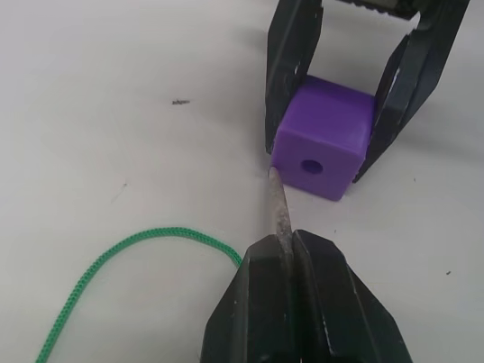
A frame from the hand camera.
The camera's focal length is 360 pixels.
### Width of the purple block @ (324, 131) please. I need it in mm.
30 mm

